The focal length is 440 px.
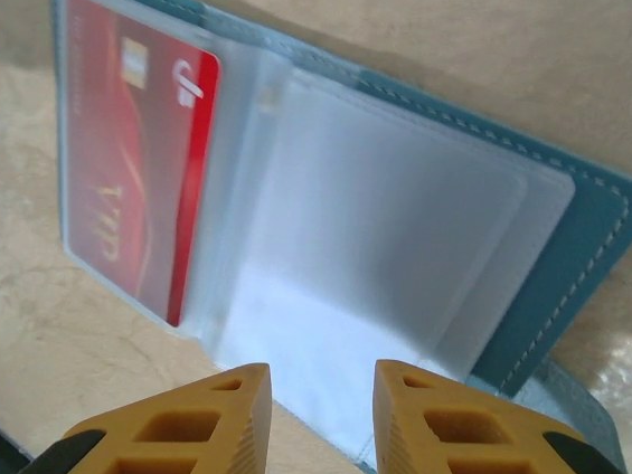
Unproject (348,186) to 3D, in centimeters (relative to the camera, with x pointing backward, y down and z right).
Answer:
(-9.9, -1.2, 0.7)

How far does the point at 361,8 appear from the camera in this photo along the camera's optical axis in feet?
0.294

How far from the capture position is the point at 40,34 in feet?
0.469

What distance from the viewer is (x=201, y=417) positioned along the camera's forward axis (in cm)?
7.3

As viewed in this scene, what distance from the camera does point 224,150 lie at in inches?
4.44

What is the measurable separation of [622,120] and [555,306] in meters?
0.037

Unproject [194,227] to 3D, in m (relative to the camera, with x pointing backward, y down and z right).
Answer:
(-0.124, -0.003, -0.034)

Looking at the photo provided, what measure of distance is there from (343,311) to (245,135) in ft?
0.166

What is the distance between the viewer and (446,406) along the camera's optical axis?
0.237 feet

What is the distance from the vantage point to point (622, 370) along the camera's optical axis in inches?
3.49

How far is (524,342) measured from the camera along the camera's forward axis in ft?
0.301

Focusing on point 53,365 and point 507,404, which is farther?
point 53,365

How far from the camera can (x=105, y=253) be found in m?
0.150

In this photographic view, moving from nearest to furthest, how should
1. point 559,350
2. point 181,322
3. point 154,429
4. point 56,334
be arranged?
point 154,429, point 559,350, point 181,322, point 56,334

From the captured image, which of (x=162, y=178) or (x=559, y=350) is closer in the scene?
(x=559, y=350)

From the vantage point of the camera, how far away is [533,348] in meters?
0.091

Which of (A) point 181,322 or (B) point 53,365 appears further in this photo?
(B) point 53,365

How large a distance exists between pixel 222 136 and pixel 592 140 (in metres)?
0.081

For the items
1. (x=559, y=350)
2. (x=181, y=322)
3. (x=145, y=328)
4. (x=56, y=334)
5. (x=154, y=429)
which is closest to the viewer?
(x=154, y=429)

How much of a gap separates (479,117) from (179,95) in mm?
72

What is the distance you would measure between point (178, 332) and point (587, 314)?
0.402 ft

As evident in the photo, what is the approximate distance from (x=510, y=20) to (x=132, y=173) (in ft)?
0.346

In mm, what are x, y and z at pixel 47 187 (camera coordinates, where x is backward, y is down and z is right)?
(-173, -20, -106)
